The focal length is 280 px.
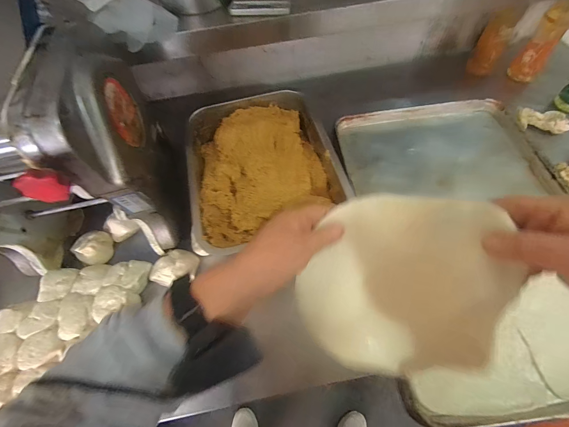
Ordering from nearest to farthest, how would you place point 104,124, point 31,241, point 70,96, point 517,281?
point 517,281 → point 70,96 → point 104,124 → point 31,241

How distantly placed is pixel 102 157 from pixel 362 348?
0.37 metres

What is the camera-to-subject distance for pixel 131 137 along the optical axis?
0.40m

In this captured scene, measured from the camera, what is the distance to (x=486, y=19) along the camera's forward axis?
799mm

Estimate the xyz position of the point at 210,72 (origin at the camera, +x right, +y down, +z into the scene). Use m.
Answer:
(-0.217, -0.414, 0.825)

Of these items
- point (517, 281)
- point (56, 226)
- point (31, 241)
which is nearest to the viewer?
point (517, 281)

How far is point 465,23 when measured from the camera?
0.81m

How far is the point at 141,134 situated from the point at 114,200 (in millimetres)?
117

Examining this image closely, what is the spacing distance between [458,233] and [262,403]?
1.15m

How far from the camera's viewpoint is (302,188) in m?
0.54

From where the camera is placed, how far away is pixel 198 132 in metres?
0.61

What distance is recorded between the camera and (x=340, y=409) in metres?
1.07

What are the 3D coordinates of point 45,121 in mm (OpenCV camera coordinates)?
(-249, -96, 292)

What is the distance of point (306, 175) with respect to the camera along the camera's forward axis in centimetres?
54.5

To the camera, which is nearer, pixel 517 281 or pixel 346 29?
pixel 517 281

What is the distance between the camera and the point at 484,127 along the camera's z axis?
62.5cm

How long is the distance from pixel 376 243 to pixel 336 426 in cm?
109.5

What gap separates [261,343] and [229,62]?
802mm

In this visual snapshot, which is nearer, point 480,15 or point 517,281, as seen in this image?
point 517,281

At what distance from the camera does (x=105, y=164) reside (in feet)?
1.14

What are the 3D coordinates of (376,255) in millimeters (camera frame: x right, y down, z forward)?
(92, 42, 280)

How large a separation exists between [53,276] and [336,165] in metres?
0.56

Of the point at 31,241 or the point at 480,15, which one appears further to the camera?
the point at 480,15
